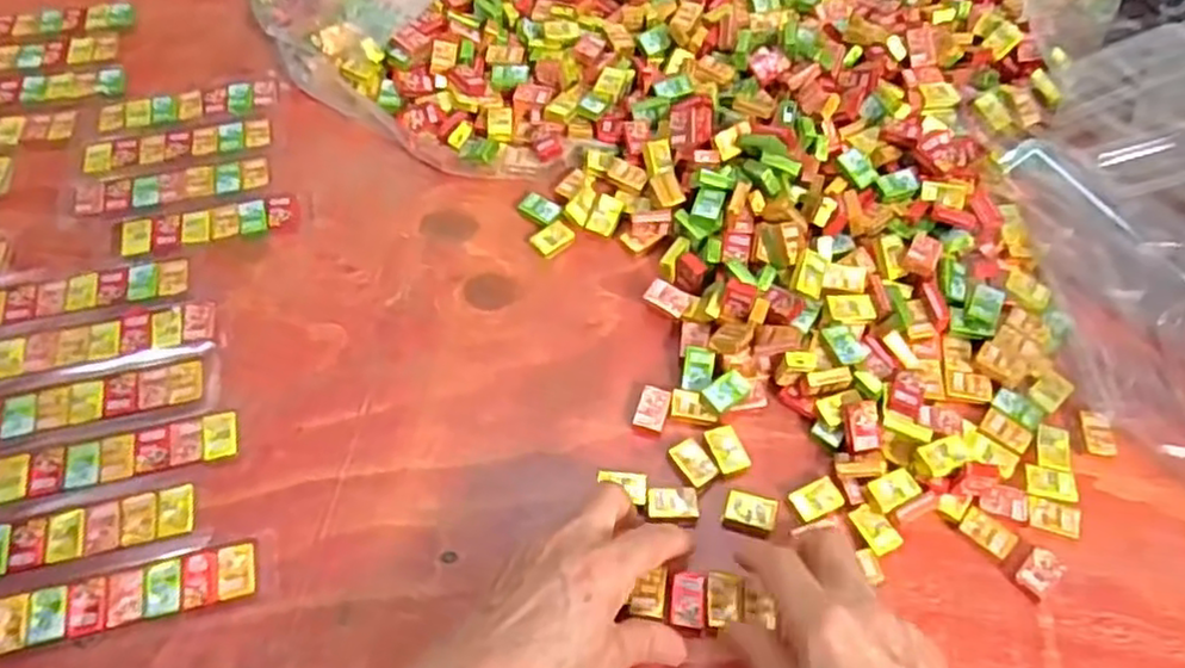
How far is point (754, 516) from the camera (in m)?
0.413
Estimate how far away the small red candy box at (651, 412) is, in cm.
44.8
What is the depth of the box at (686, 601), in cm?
39.1
